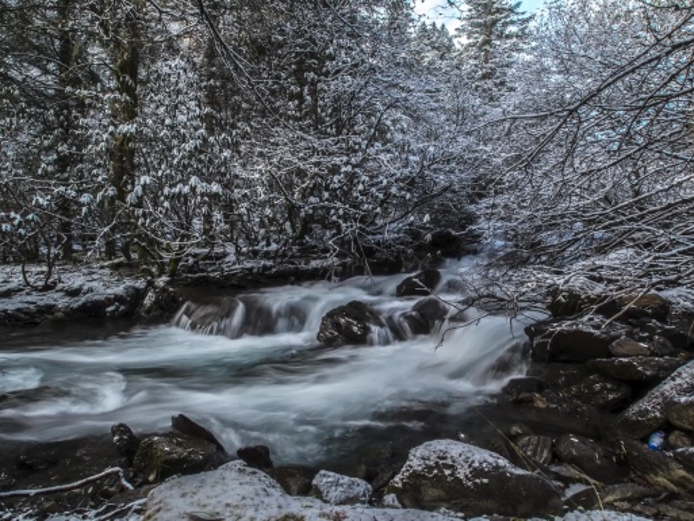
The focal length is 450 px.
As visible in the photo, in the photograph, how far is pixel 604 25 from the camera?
9651 mm

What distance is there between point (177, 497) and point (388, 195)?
27.6 ft

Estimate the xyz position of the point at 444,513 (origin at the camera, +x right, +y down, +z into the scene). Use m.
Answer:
(0.49, 1.27, 2.26)

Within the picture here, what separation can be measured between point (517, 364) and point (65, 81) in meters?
12.4

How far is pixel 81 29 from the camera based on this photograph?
354 inches

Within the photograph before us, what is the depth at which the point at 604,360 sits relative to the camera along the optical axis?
440cm

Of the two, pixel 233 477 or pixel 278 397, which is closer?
pixel 233 477

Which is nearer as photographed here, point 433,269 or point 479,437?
point 479,437

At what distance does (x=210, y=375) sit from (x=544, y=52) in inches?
464

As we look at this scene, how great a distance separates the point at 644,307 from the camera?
492 cm

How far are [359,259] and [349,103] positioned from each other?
344 cm

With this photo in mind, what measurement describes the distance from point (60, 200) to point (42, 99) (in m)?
3.31

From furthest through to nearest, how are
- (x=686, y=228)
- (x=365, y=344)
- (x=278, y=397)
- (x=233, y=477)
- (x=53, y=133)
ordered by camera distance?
(x=53, y=133) → (x=365, y=344) → (x=278, y=397) → (x=686, y=228) → (x=233, y=477)

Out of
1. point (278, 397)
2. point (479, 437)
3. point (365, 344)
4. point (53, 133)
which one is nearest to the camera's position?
point (479, 437)

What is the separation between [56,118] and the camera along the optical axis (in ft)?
40.2

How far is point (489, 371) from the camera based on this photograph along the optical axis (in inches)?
220

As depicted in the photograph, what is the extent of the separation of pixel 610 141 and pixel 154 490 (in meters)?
3.47

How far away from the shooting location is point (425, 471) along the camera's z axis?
9.46 ft

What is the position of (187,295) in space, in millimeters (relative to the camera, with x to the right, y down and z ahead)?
(-3398, 752, 9853)

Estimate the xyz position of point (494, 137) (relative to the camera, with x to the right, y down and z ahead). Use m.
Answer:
(3.19, -2.66, 9.66)

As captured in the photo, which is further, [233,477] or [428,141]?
[428,141]

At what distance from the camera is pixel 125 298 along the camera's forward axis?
9.57 meters

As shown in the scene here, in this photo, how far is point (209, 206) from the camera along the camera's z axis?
33.8 ft
